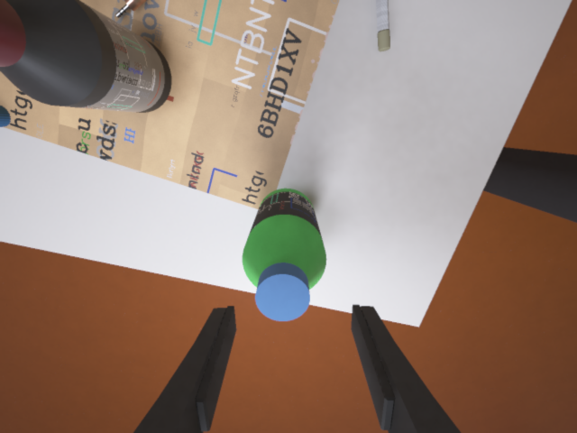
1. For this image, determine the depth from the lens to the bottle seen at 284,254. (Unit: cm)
16.6 cm.
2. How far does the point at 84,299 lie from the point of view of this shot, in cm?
109.6 cm.
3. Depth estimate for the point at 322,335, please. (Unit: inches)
45.0 in.
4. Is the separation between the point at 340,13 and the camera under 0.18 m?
No.
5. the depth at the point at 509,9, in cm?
22.9 cm.
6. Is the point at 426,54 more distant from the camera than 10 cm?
Yes.
